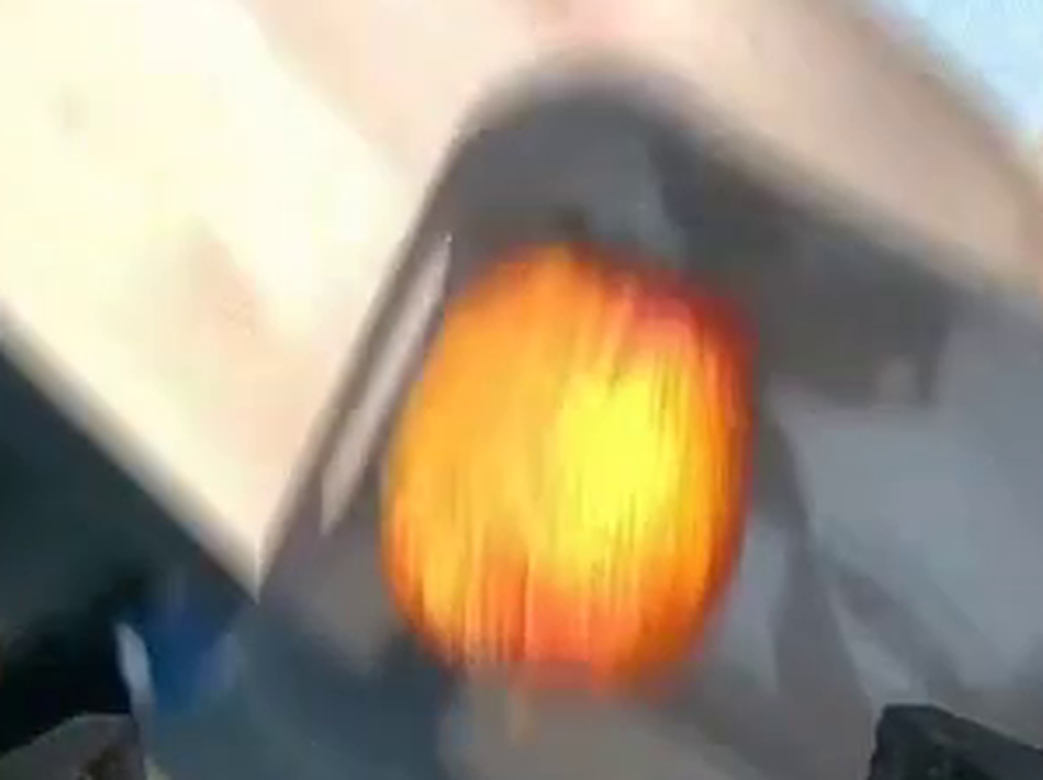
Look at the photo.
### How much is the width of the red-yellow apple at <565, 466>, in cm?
~7.1 cm

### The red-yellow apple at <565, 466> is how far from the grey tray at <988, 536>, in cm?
~11.2 cm

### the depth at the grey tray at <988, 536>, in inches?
~10.1 in

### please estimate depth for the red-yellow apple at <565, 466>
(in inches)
~8.5 in

